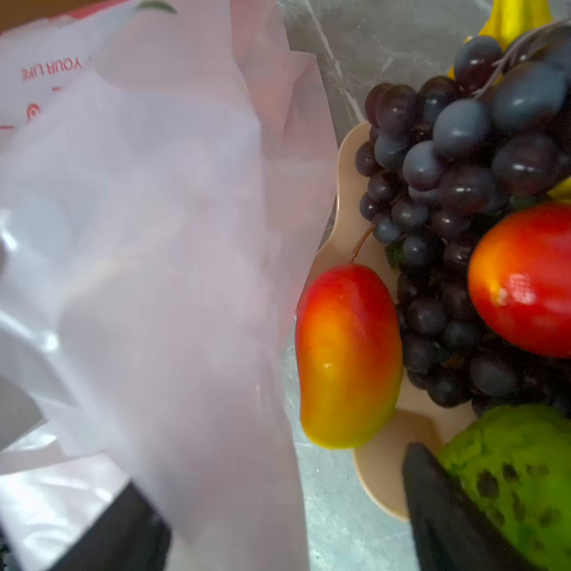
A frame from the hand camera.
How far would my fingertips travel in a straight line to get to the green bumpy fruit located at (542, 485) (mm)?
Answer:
71
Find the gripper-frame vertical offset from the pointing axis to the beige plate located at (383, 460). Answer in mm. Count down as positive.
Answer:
54
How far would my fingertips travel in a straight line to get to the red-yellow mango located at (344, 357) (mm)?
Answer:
50
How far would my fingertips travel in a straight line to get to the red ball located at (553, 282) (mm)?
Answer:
91
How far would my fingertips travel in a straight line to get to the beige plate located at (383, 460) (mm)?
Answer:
79
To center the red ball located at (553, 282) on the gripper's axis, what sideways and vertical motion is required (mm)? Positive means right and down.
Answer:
77, -44
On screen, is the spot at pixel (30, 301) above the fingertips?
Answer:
yes
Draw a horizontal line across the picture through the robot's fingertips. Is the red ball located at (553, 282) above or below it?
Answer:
above
